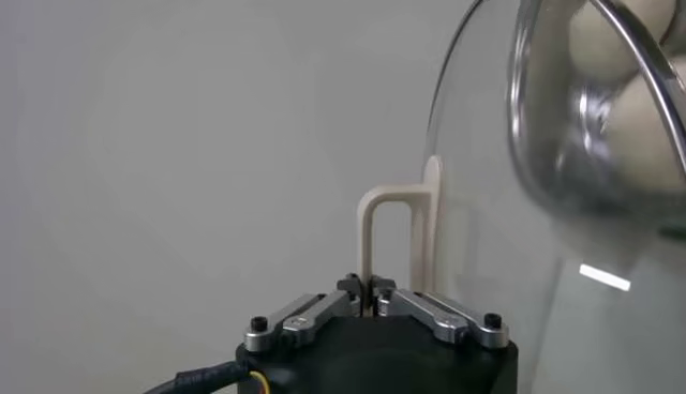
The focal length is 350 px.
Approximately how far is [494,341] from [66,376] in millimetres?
830

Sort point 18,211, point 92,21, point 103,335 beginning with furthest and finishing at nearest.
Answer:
point 103,335, point 18,211, point 92,21

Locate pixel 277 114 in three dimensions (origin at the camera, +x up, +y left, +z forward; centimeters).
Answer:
(13.5, 10.9, 55.2)

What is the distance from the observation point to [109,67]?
0.539 metres

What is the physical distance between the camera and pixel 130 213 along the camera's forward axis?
59.0cm

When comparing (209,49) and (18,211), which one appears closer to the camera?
(209,49)

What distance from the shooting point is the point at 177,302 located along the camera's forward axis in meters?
0.625

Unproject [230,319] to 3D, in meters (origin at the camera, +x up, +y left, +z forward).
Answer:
(-0.213, 0.207, 0.628)

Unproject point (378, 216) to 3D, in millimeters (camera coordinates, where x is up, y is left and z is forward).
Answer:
(-27, -53, 581)

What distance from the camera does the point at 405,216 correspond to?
577 mm

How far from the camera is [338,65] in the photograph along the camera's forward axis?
53.3cm

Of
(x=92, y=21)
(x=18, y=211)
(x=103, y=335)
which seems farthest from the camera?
(x=103, y=335)

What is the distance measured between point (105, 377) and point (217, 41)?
64.6 centimetres

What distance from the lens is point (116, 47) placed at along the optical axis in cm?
53.3

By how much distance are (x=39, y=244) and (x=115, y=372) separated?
0.889 feet

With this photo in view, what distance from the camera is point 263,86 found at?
0.543 meters

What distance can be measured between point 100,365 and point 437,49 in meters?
0.815

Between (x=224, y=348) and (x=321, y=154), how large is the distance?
39.6 centimetres

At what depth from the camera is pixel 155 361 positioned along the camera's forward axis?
0.652 metres

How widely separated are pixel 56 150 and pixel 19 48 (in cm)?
15.8

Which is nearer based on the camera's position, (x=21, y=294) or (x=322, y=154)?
(x=322, y=154)

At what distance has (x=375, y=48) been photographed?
526 millimetres

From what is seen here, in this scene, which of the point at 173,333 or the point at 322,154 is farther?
the point at 173,333
